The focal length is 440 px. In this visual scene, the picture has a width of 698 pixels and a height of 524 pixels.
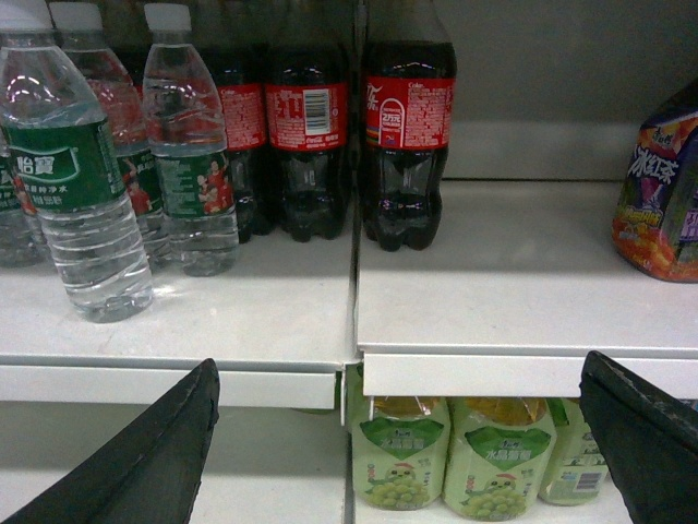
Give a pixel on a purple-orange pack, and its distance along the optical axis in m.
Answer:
[660, 197], 0.365 m

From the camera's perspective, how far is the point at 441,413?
1.331 ft

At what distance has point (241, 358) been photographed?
0.32 m

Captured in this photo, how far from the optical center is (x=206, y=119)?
34.9 cm

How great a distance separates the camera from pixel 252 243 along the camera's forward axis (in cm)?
46.4

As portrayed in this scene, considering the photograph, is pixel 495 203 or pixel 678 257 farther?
pixel 495 203

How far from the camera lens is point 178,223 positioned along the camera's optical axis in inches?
14.88

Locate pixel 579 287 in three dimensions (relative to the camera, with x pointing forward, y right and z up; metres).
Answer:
(0.381, 0.195, -0.014)

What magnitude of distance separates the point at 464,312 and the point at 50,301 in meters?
0.35

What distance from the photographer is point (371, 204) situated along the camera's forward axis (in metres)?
0.43

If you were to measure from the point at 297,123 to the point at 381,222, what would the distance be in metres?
0.12

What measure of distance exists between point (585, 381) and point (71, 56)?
396mm

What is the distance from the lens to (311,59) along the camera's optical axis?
1.262 ft

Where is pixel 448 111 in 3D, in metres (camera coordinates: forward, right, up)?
(0.385, 0.081, 0.141)

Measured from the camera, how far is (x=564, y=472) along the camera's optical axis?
419mm

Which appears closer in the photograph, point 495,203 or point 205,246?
point 205,246

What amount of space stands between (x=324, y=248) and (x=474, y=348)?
207 mm

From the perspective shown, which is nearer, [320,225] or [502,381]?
[502,381]
